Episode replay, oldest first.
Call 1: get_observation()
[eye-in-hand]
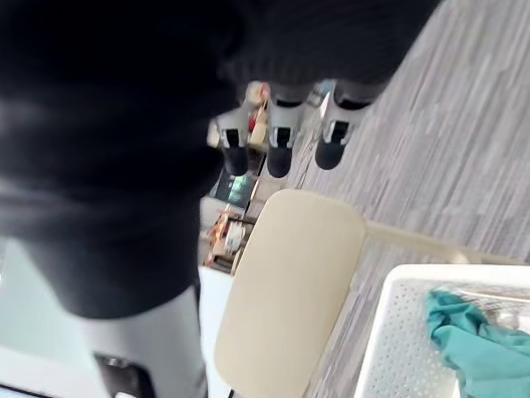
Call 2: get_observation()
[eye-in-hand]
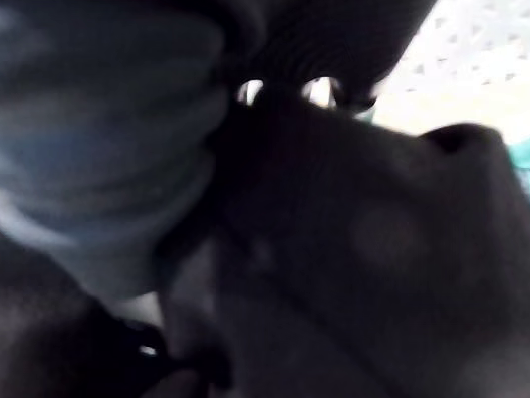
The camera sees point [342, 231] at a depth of 2.5 inches.
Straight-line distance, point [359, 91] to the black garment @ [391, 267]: 1.8 inches.
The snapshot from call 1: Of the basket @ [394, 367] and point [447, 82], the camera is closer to the basket @ [394, 367].
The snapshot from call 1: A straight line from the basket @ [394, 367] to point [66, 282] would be 17.0 inches long.
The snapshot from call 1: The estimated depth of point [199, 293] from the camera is 2.9 inches.
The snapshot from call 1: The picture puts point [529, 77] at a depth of 37.0 inches.
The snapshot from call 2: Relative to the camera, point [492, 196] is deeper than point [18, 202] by 0.9 inches.
